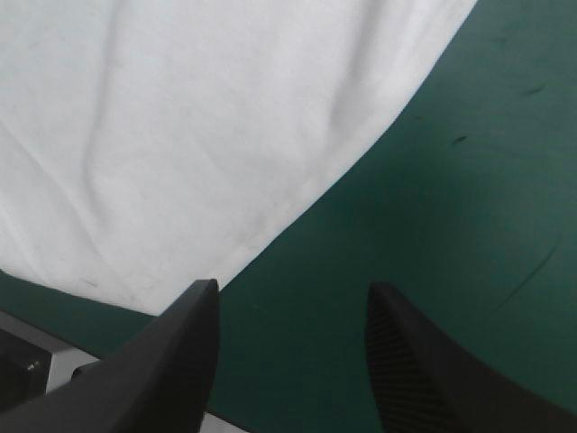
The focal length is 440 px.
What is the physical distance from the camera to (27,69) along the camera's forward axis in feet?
0.733

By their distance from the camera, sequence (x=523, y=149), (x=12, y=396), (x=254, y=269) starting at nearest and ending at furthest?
(x=523, y=149), (x=254, y=269), (x=12, y=396)

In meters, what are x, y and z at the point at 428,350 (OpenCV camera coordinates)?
(0.027, 0.029, 0.084)

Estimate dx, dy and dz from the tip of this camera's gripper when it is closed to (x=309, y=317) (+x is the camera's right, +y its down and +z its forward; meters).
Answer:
(0.009, 0.027, 0.094)

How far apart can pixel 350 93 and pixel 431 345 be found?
125 millimetres

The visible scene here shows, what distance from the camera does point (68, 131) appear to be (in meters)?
0.225

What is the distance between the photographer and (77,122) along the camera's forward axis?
0.729 feet

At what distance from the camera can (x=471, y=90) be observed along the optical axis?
18.0 cm

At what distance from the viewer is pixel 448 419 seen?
0.066m

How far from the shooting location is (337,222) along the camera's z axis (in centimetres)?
20.3

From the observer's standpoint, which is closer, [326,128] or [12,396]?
[326,128]

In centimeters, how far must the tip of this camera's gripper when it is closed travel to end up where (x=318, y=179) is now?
8.8

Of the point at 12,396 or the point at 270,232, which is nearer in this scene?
the point at 270,232

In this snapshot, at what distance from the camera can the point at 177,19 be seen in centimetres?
20.0

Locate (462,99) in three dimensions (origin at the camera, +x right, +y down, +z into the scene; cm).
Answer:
(7.1, -3.9, 18.1)

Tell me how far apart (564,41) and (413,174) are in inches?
2.91

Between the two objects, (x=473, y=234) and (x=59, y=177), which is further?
(x=59, y=177)

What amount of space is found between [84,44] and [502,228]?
206mm

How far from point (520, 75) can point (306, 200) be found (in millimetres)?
100

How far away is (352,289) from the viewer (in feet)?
0.682

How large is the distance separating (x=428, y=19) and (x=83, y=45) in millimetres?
157

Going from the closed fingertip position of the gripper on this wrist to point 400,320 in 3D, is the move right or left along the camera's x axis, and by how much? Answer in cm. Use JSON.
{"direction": "right", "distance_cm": 2.3}

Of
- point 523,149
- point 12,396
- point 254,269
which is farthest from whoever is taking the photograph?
point 12,396

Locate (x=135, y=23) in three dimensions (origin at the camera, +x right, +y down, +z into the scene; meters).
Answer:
(-0.069, -0.078, 0.205)

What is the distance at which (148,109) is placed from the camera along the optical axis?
21.1 centimetres

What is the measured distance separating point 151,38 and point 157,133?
43 mm

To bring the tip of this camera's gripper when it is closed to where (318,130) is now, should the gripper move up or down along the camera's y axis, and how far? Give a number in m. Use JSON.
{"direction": "up", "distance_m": 0.061}
